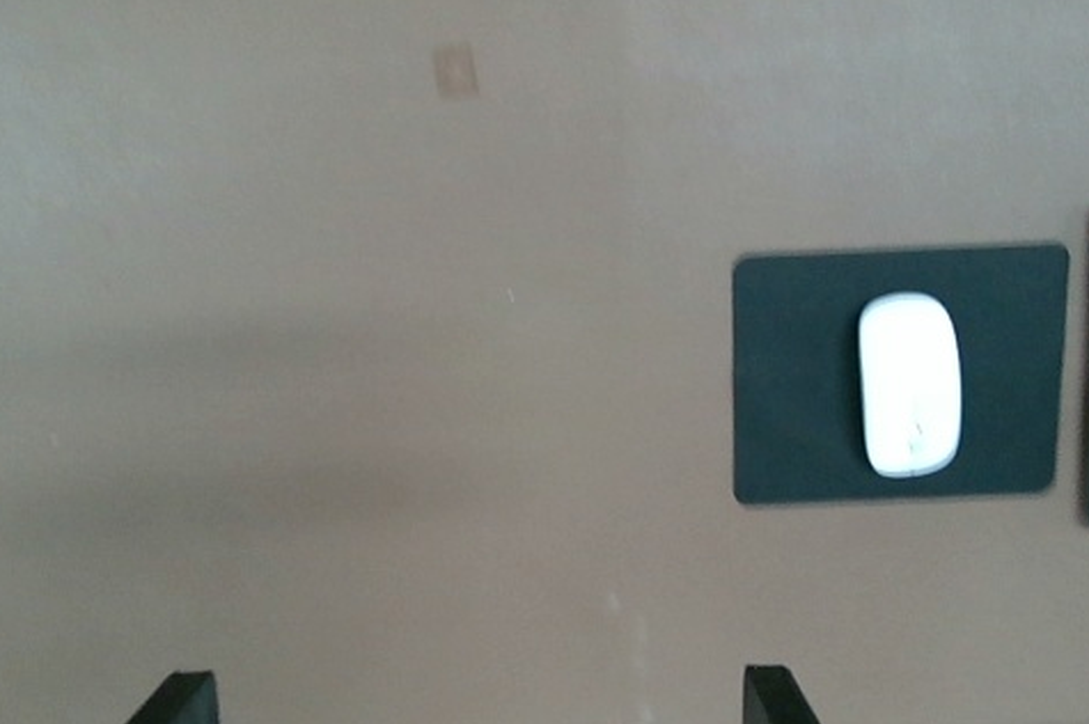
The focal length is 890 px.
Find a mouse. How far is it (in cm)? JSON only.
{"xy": [909, 337], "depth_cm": 54.2}
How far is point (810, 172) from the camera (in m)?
0.533
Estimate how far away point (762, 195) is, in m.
0.536
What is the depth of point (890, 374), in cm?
54.6
